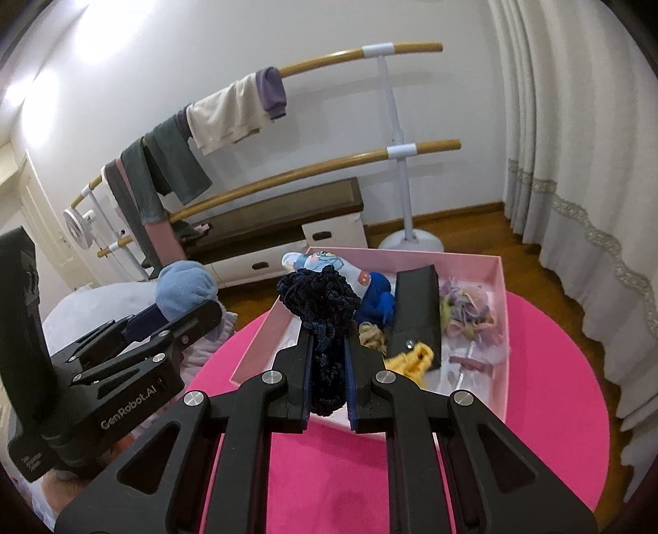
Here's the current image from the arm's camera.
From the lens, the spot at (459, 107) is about 111.5 centimeters away.
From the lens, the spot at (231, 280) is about 149.4 centimeters away.
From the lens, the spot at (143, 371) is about 7.9 centimeters away.
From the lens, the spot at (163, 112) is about 106.5 centimeters away.
